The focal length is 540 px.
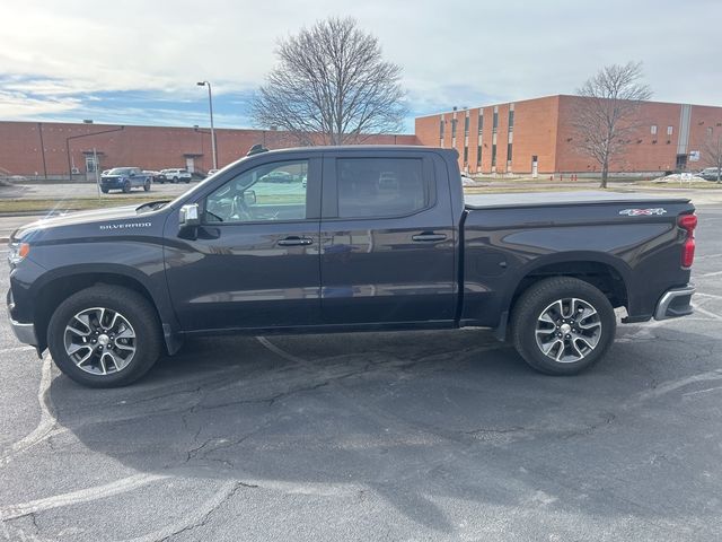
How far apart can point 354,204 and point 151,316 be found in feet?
6.17

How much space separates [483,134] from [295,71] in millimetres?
52036

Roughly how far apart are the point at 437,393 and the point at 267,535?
200cm

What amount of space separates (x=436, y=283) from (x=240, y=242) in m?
1.61

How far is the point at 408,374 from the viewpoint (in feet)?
15.4

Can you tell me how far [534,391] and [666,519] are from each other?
165cm

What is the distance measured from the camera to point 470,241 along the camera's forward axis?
4.38 metres

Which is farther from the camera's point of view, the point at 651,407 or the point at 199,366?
the point at 199,366

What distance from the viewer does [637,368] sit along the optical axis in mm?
4824

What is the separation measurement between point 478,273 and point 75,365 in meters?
3.37

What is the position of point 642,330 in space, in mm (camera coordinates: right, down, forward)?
(3132, 659, 5980)

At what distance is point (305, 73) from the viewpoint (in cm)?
2830

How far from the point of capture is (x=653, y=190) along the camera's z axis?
130 ft

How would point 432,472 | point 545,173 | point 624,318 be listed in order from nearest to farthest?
point 432,472 < point 624,318 < point 545,173

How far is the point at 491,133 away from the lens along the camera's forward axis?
73.6 m

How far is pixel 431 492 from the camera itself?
9.78ft

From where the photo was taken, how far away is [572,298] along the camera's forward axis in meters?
4.55

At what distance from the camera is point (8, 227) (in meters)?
16.9

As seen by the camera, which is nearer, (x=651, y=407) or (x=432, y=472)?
(x=432, y=472)

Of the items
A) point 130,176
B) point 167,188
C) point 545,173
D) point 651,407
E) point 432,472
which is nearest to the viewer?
point 432,472

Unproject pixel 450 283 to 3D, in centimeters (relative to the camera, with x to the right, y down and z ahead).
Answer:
(74, 11, 445)

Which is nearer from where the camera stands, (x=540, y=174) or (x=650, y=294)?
(x=650, y=294)

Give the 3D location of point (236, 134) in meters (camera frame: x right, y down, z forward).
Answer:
(-16.15, -17.61, 69.62)
